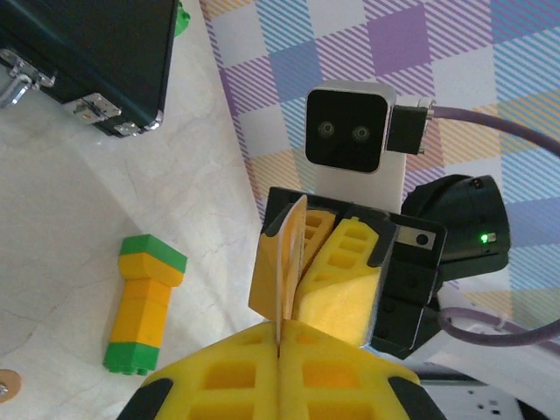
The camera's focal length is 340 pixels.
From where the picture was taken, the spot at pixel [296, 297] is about 0.12 metres away.
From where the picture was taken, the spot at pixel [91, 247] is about 0.30 metres away.
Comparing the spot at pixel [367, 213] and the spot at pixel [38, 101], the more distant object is the spot at pixel [38, 101].
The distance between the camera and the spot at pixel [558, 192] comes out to 0.56 metres.
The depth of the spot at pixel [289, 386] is 0.06 metres.
